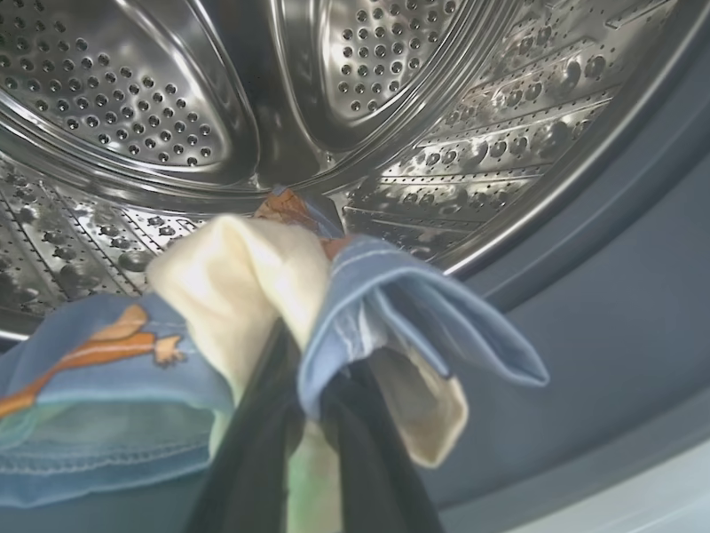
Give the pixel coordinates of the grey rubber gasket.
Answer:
(644, 288)

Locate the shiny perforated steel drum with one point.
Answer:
(112, 65)

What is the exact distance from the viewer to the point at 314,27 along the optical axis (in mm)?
377

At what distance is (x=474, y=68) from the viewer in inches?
14.84

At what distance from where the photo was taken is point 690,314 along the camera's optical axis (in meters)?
0.112

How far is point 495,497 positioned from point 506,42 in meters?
0.346

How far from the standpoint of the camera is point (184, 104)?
39.1 cm

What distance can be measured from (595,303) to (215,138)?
368 millimetres

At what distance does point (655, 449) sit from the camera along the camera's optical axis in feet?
0.369

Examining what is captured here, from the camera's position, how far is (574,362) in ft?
0.439

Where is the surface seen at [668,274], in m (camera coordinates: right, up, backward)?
(0.083, -0.002, -0.119)

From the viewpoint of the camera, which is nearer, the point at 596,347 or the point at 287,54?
the point at 596,347

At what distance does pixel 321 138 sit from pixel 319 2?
11.5 cm

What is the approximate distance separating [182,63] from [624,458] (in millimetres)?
412

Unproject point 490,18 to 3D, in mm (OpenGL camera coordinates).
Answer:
(110, 202, -361)

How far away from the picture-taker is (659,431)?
0.112m

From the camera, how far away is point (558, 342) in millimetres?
140
